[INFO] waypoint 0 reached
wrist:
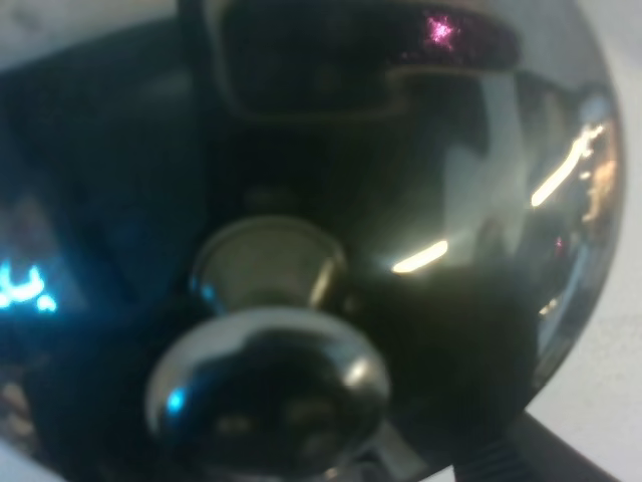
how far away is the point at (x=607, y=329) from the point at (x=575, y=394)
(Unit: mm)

24

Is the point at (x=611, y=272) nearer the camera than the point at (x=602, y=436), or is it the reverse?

point at (x=611, y=272)

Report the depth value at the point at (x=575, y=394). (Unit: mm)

189

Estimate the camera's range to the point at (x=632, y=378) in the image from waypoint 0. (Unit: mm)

188

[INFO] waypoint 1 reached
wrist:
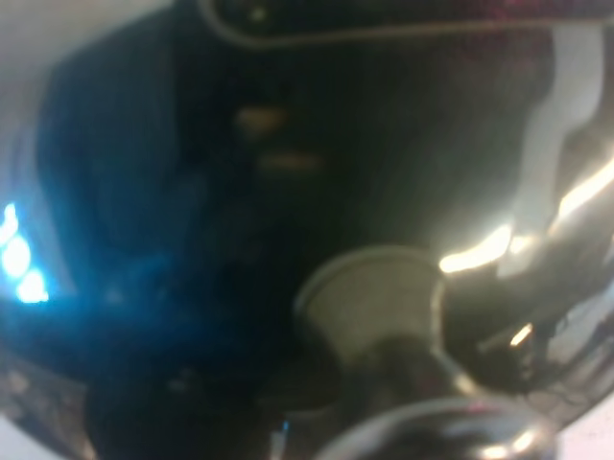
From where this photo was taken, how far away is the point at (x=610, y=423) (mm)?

207

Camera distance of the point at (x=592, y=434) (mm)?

209

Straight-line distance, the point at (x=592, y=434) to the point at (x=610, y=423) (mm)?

7

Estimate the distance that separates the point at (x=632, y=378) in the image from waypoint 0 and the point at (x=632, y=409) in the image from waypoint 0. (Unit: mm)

13

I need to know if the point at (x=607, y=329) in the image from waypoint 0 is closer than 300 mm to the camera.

yes

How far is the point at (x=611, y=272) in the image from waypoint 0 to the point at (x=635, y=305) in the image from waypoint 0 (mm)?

15

